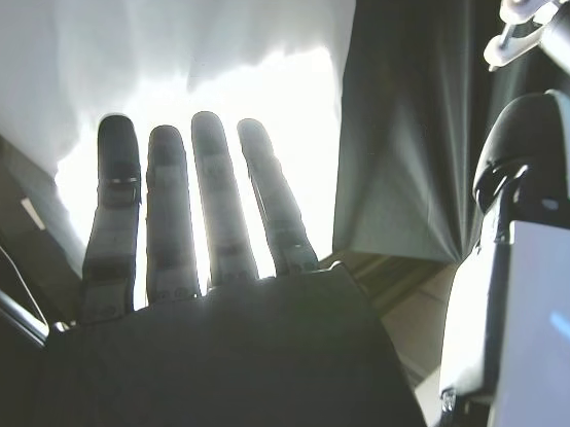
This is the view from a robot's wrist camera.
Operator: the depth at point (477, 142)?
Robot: around 34.9 in
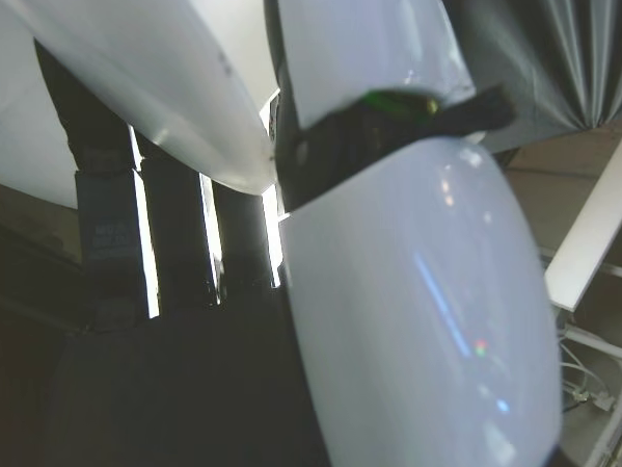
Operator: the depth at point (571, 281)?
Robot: around 61.5 in
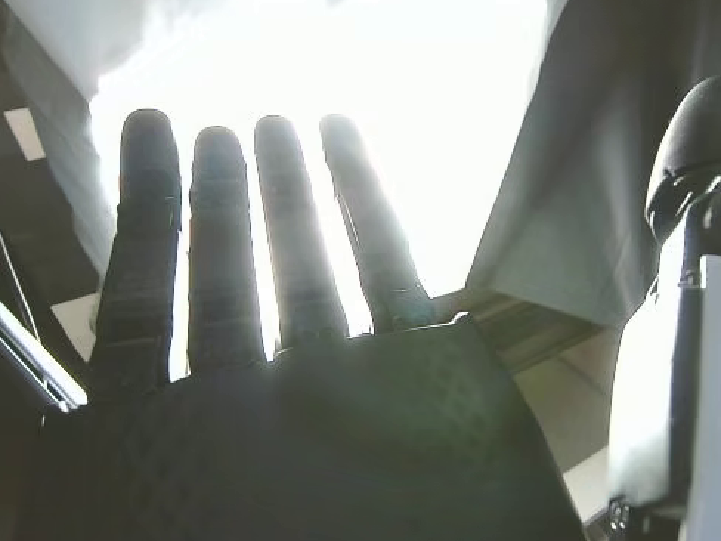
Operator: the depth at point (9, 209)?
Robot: around 13.5 in
